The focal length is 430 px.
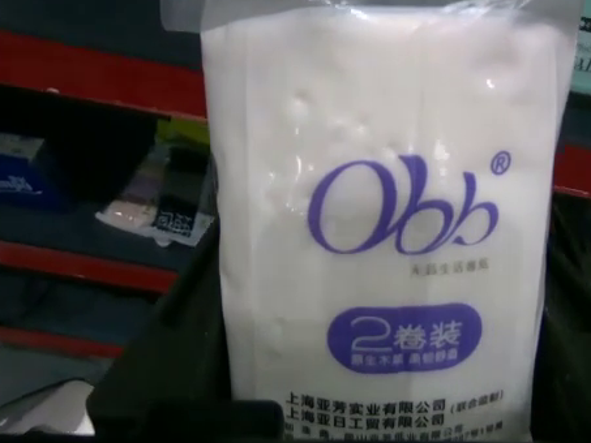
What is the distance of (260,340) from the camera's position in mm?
80

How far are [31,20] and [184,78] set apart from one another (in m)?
0.132

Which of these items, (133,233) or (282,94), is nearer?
(282,94)

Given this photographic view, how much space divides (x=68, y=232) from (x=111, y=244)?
0.243ft

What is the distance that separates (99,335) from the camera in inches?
41.88

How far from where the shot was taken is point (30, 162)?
0.637m

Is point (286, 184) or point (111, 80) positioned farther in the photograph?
point (111, 80)

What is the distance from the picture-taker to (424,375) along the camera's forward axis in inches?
3.04

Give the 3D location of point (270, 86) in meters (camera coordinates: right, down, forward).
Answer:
(-0.004, -0.022, 0.070)

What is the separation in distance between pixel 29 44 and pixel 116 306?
849mm

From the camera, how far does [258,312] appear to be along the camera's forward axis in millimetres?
79

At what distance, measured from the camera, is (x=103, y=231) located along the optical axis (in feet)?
2.442

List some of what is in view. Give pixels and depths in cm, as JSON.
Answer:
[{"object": "white two-roll paper pack", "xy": [389, 206], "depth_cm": 7.0}]

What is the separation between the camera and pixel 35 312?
1.080 m

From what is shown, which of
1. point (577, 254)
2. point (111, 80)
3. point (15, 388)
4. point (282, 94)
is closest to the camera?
point (282, 94)

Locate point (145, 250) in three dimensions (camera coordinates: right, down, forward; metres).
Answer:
(-0.245, 0.048, 0.732)

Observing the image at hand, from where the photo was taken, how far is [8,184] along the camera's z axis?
2.273 feet

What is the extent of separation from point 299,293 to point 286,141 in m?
0.026
